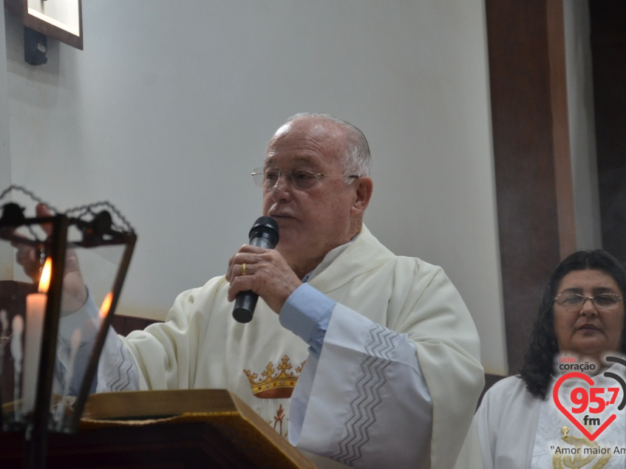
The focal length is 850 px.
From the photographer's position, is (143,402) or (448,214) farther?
(448,214)

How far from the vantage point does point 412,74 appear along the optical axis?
5.23 metres

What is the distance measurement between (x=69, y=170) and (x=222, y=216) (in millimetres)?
982

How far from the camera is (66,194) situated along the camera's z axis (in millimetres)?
3095

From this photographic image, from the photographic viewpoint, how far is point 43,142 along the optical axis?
3003mm

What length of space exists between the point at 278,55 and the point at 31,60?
1.67 meters

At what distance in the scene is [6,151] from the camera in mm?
2821

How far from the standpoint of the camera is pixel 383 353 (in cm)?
226

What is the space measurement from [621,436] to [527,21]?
305 centimetres

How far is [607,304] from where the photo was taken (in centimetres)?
322

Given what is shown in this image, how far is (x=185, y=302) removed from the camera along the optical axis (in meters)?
2.88

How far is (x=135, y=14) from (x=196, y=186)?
0.78 meters

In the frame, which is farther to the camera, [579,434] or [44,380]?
[579,434]

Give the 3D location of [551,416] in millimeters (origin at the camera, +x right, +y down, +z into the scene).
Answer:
(902, 690, 3212)

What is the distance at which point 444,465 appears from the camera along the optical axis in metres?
2.29

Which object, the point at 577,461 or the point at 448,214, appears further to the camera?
the point at 448,214

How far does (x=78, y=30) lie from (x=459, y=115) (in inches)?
113

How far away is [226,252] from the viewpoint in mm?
3985

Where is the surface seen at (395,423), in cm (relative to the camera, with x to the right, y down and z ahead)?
(22, 49, 222)

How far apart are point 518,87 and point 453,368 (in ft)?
11.1

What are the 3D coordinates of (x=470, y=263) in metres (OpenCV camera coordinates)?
(0.98, 0.18, 5.27)

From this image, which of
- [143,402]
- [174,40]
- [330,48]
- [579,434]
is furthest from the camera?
[330,48]

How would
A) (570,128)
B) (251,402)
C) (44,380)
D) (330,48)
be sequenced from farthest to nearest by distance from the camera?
(570,128), (330,48), (251,402), (44,380)
